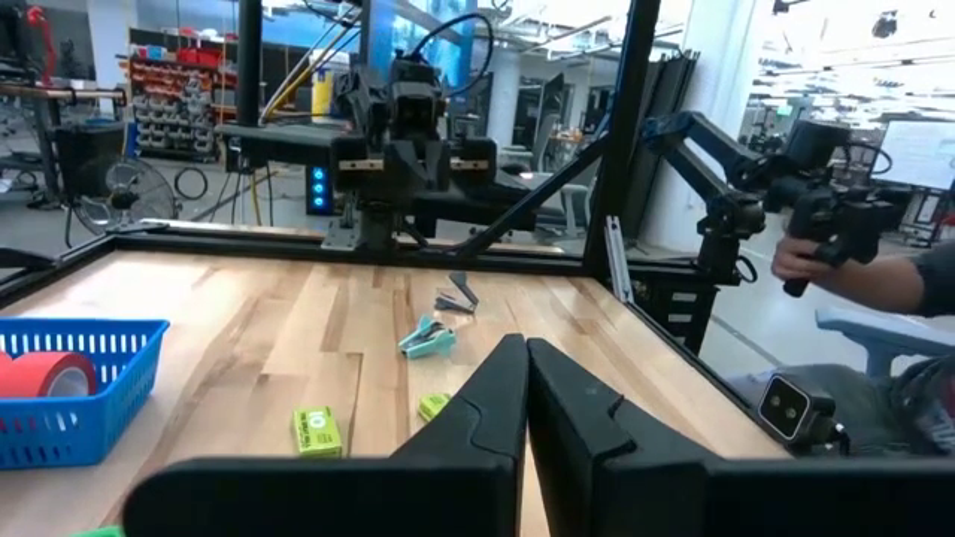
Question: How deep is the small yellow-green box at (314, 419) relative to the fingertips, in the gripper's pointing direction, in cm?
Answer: 20.6 centimetres

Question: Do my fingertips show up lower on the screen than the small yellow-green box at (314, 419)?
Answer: no

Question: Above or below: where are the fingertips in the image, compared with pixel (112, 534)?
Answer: above

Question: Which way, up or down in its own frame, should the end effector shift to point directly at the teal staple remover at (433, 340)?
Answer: down

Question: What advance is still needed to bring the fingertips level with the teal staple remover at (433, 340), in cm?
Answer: 36.4 centimetres

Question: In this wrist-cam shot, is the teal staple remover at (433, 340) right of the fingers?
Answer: no

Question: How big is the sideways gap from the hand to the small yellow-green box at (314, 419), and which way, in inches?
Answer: left 5.4 inches

